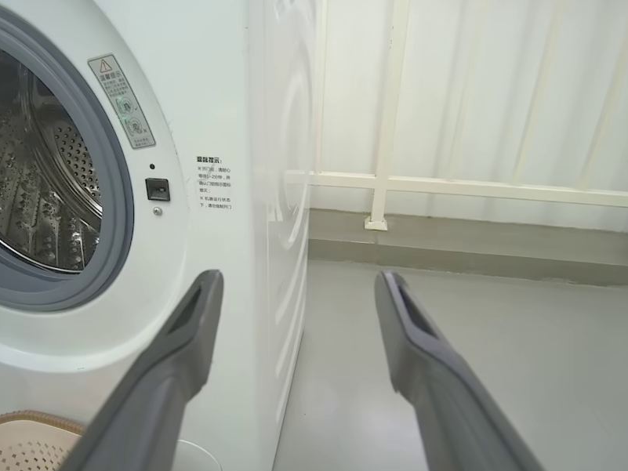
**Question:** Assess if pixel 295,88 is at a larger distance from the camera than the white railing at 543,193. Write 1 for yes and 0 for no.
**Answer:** 0

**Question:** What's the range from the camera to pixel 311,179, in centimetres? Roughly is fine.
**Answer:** 116 centimetres

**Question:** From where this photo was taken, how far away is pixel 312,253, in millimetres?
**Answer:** 1157 millimetres

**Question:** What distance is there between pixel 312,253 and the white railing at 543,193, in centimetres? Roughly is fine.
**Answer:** 69 centimetres

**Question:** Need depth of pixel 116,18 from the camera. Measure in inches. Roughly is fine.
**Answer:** 11 inches

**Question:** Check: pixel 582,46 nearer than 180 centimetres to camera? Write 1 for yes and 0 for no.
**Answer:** 1

